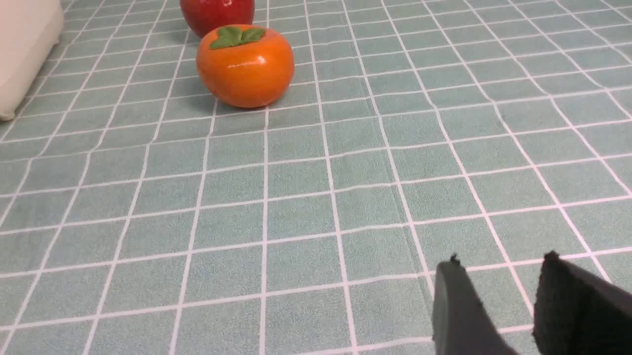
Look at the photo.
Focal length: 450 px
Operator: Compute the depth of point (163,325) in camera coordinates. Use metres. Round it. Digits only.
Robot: 0.25
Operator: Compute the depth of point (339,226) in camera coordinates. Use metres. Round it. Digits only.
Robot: 0.30
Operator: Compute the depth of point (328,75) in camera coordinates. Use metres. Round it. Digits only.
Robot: 0.45
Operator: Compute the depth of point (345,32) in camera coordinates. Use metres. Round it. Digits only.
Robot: 0.52
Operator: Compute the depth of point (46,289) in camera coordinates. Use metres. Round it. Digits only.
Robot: 0.28
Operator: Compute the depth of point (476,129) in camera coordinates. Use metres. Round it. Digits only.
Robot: 0.36
